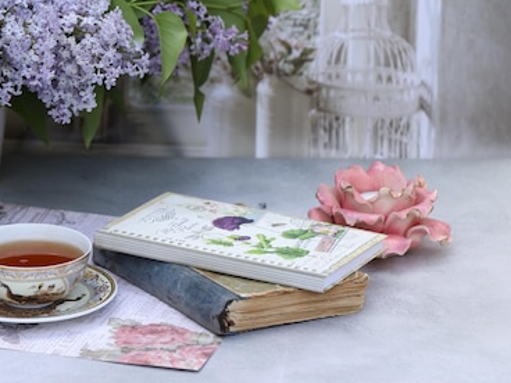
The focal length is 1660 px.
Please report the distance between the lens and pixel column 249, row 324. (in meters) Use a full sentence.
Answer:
Relative to the camera, pixel column 249, row 324 sits at a depth of 1.33 metres.
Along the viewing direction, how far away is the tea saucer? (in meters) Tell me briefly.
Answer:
The tea saucer sits 1.34 metres from the camera.
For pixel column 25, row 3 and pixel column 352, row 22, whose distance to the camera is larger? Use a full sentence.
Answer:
Between pixel column 25, row 3 and pixel column 352, row 22, the more distant from the lens is pixel column 352, row 22.
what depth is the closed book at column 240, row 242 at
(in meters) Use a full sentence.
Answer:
The depth at the closed book at column 240, row 242 is 1.41 metres.
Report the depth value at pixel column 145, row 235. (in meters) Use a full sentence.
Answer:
Seen from the camera, pixel column 145, row 235 lies at a depth of 1.42 metres.
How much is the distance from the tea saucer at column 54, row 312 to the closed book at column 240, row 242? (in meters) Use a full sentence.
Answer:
A straight line from the tea saucer at column 54, row 312 to the closed book at column 240, row 242 would be 0.18 metres long.
